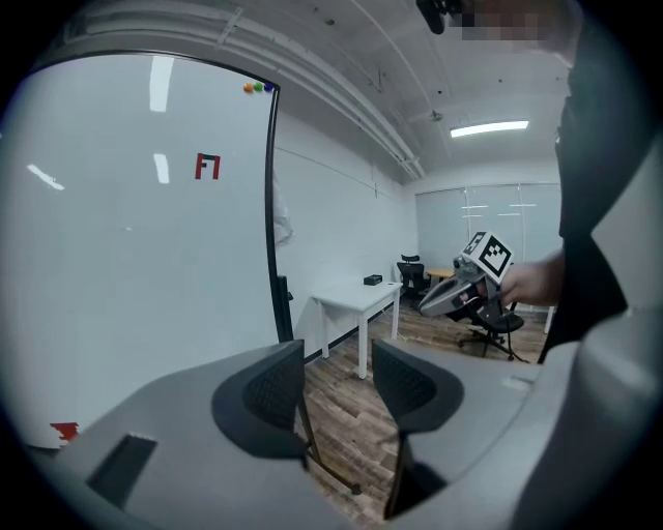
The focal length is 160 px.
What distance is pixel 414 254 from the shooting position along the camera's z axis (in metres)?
3.43

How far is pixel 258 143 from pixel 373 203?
2412 mm

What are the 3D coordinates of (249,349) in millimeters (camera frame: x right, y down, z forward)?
(-198, 200, 316)

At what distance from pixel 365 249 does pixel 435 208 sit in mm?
2218

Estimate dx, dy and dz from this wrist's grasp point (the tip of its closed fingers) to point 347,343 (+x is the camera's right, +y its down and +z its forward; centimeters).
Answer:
(17.7, 98.0, 180.9)

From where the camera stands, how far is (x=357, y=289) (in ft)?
5.60

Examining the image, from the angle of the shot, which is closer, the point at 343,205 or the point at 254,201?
the point at 254,201

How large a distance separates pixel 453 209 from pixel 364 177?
2.15 m

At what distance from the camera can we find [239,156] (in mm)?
281

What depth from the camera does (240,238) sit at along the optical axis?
0.30 meters

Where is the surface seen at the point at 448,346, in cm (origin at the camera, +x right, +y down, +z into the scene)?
(142.3, 101.8, 155.8)

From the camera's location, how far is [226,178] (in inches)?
10.58

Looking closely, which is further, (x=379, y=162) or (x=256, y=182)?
(x=379, y=162)

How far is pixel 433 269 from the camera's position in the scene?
2827 mm

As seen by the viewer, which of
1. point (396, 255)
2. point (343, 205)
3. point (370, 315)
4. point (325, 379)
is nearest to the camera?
point (325, 379)

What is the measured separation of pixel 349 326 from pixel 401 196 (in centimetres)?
314.2

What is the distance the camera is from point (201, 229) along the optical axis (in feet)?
0.80

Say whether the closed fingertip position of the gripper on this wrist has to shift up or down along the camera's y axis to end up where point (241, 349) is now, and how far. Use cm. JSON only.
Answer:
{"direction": "down", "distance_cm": 14.2}

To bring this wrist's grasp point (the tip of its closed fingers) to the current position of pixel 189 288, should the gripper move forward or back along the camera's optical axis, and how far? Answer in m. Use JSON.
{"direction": "forward", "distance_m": 0.121}

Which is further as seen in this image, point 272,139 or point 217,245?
point 272,139

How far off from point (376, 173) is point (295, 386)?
313.8 centimetres

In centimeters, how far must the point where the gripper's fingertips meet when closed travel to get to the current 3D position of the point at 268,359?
5.9

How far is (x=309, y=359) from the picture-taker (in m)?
1.57

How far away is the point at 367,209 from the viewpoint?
2.32 metres

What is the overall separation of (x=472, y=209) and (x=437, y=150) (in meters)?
1.58

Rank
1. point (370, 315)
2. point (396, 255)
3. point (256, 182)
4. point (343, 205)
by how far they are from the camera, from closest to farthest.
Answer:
point (256, 182)
point (343, 205)
point (370, 315)
point (396, 255)

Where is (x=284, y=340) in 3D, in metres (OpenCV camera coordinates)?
(-0.131, 0.202, 0.383)
